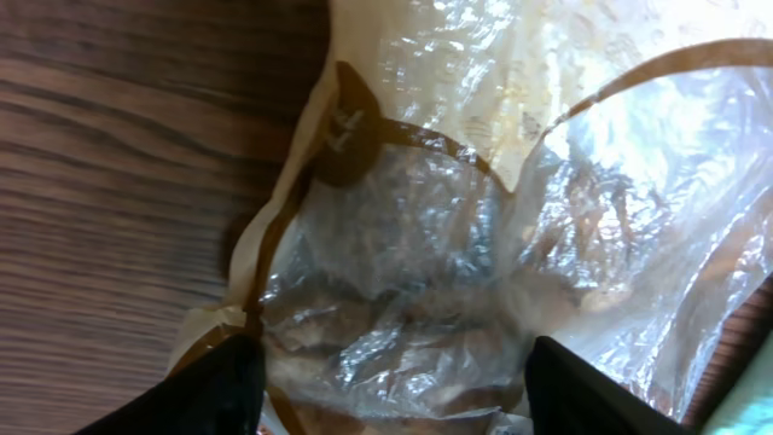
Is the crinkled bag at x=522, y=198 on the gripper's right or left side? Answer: Right
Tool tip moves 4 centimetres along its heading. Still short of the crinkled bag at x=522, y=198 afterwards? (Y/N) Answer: N
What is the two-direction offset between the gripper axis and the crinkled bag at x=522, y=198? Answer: 3.5 centimetres to the right, then 3.2 centimetres up
